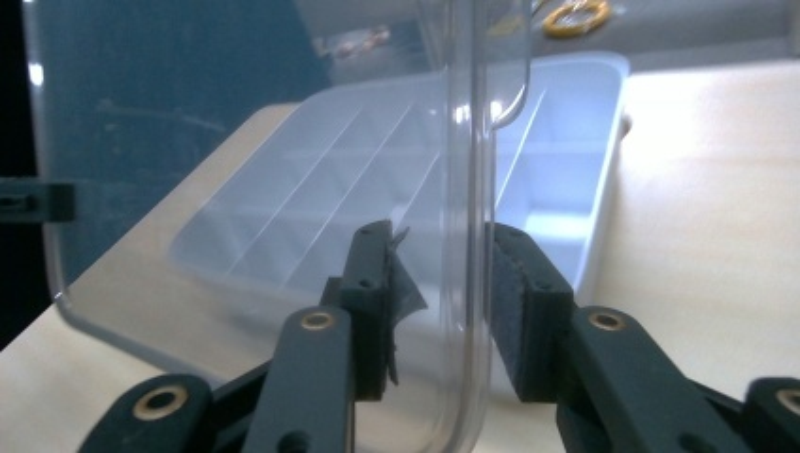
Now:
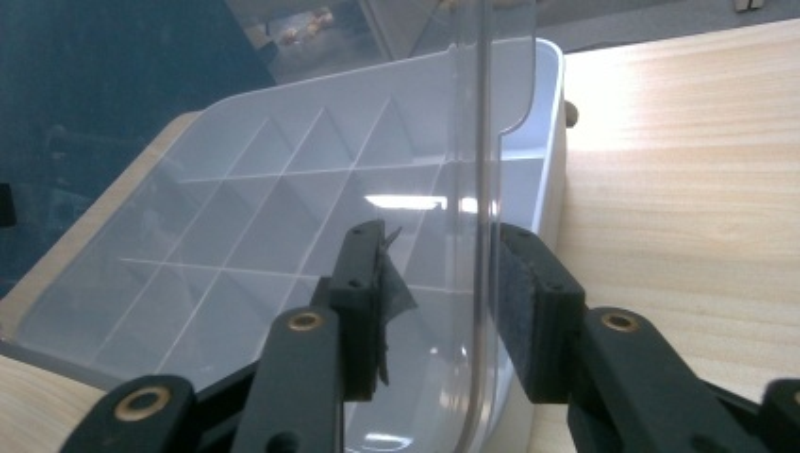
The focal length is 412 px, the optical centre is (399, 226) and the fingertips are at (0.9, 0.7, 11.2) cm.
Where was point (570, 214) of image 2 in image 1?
[621, 216]
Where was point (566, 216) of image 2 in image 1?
[617, 218]
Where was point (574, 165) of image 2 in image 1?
[630, 172]
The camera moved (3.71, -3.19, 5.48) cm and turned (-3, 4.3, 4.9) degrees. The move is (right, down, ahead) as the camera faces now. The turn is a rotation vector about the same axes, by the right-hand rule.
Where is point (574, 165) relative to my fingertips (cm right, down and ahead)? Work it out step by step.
Same point in image 1: (630, 172)
Lens distortion: small
Corrected for the turn = (630, 172) rotated by (3, -4.3, -4.9) degrees = (587, 135)
Parallax in y = 135 - 165 = -30 px
Pixels from centre = 135 - 226 = -91 px
Depth = (focal length * move down - pixels from centre * move ahead) / parallax = (412 * (-3.19) - (-91) * 5.48) / (-30) = (-1314.28 - (-498.68)) / (-30) = -815.6 / (-30) = 27.2 cm
Right of the camera = (x - centre x) * depth / focal length = (574 - 399) * 27.2 / 412 = 11.6 cm
Down from the camera = (y - centre y) * depth / focal length = (165 - 226) * 27.2 / 412 = -4.0 cm
Offset = (right, down, depth) - fingertips = (11.6, -4.0, 27.2) - (0.9, 0.7, 11.2) = (10.7, -4.7, 16.0) cm
Between the fingers? no
